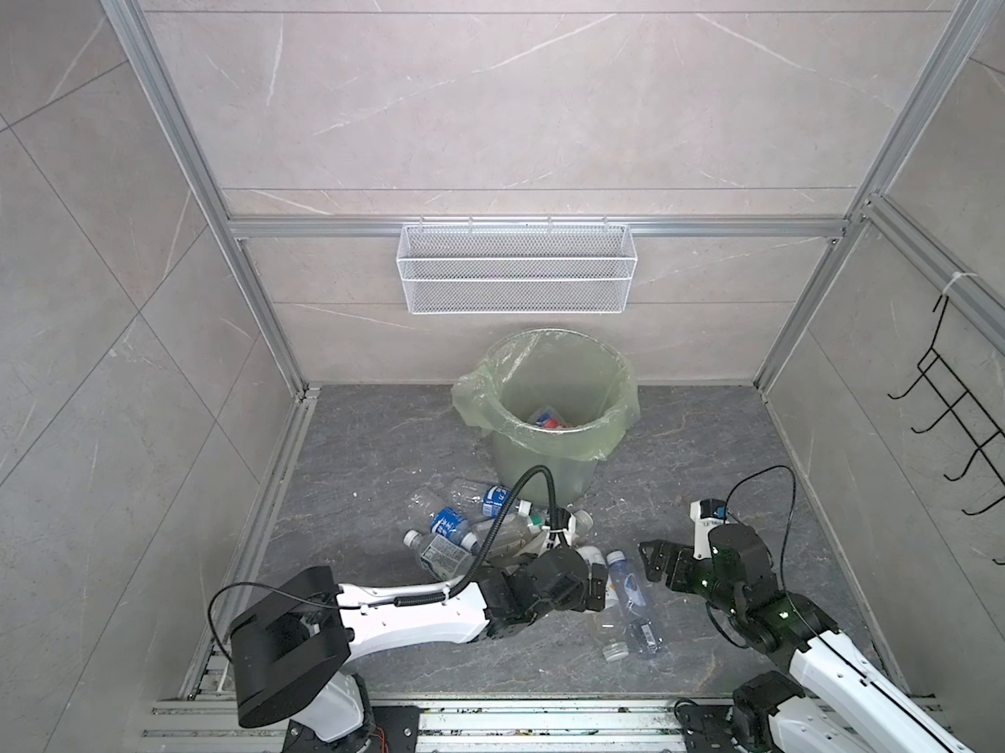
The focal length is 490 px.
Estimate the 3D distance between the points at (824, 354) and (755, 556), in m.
0.66
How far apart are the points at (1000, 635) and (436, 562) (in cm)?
84.0
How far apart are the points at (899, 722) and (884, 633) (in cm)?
53.8
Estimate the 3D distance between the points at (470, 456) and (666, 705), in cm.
60.1
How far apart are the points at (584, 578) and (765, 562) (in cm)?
23.0
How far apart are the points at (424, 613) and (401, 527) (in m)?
0.49
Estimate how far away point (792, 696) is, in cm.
64.9
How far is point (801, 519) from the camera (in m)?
1.00
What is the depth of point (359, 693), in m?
0.65
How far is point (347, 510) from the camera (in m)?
1.01
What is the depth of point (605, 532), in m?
0.97
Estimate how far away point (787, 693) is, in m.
0.65
